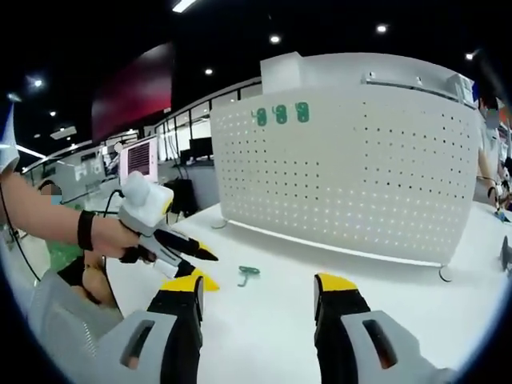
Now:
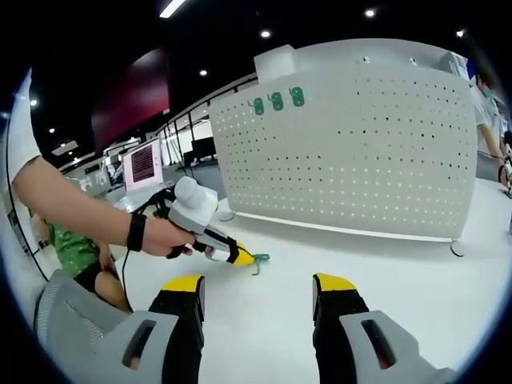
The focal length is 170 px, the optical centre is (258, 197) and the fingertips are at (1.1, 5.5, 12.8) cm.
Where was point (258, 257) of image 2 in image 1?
[247, 270]
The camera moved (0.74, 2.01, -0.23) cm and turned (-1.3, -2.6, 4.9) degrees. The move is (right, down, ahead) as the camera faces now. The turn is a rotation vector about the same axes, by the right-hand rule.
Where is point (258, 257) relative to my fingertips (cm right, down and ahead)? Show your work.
Same point in image 1: (247, 270)
Lens distortion: small
Corrected for the turn = (247, 270) rotated by (1.3, 2.6, -4.9) degrees = (261, 266)
Shift in y = 266 - 257 = 9 px, too small to triangulate
Estimated depth ≈ 32.8 cm
Right of the camera ≈ -0.2 cm
Down from the camera ≈ 12.0 cm
From the fingertips = (right, down, depth) - fingertips = (-0.2, 12.0, 32.8) - (1.1, 5.5, 12.8) = (-1.3, 6.5, 20.0) cm
Between the fingers? no
